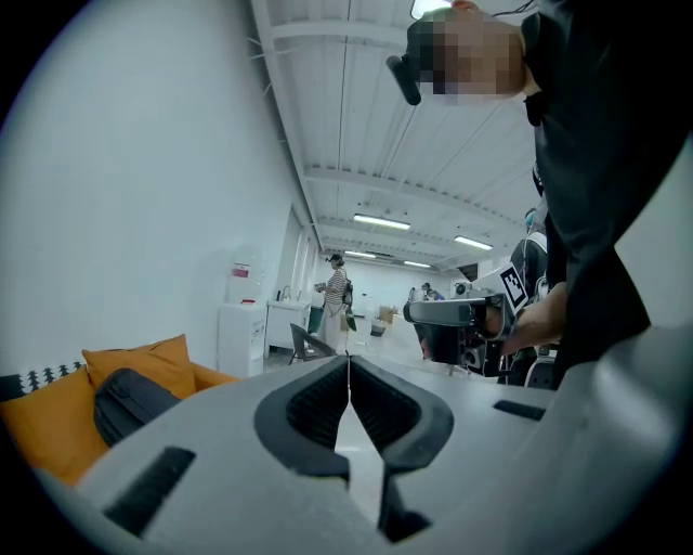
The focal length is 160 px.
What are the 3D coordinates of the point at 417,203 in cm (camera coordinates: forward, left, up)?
(268.4, -130.6, 137.7)

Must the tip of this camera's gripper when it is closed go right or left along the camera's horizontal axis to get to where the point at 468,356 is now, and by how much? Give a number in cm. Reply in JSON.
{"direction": "right", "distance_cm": 16.7}

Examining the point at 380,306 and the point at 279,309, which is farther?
the point at 380,306

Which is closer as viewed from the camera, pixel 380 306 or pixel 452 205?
pixel 452 205

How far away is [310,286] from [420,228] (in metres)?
3.068

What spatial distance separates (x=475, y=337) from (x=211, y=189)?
1.392 meters

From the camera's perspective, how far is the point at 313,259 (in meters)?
4.200

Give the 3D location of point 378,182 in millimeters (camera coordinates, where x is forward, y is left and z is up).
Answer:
(2203, -487, 1432)

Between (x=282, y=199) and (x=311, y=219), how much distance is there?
1.693 meters

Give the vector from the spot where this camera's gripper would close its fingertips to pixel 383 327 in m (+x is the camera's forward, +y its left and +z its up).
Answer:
(3.737, -0.925, -1.151)

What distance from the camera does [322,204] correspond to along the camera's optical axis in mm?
3236

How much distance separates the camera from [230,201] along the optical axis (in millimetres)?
1023

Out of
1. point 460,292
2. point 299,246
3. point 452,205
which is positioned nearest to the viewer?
point 460,292

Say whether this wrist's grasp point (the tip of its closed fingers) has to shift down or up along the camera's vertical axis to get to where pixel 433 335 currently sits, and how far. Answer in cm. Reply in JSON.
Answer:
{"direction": "down", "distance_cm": 2.7}

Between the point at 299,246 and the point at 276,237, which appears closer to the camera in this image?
the point at 276,237

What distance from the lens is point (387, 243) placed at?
4151mm

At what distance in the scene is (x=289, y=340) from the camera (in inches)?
83.01

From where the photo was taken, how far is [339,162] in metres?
2.013

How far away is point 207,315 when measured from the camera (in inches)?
36.72

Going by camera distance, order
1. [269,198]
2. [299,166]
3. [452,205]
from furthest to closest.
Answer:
1. [452,205]
2. [299,166]
3. [269,198]

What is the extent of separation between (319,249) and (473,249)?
4118 millimetres

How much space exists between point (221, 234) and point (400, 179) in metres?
2.404

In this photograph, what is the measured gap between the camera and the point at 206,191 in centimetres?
76.7

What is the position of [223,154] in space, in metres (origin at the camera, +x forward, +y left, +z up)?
(0.799, 0.835, 0.852)

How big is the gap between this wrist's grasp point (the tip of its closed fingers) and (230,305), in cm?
130.4

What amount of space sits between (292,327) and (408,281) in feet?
11.500

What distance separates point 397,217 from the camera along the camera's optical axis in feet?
10.843
